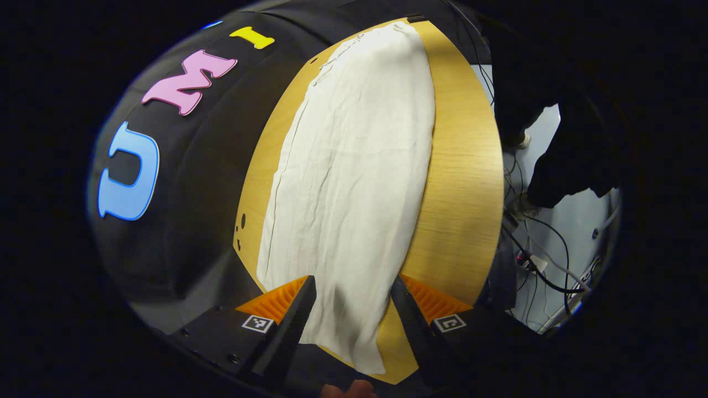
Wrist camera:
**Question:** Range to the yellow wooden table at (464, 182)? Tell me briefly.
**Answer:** 0.127 m, roughly.

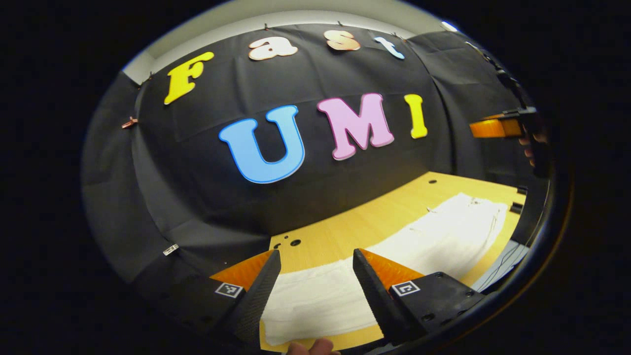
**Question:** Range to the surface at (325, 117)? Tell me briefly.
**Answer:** 0.603 m, roughly.

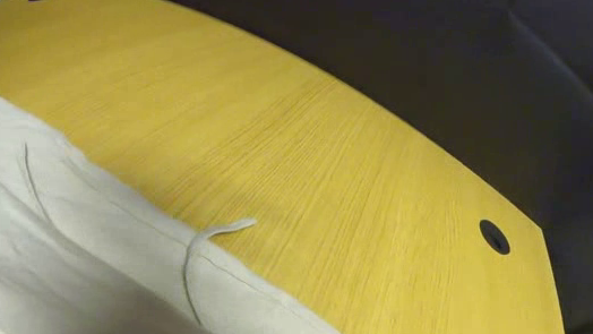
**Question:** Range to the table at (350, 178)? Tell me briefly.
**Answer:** 0.339 m, roughly.

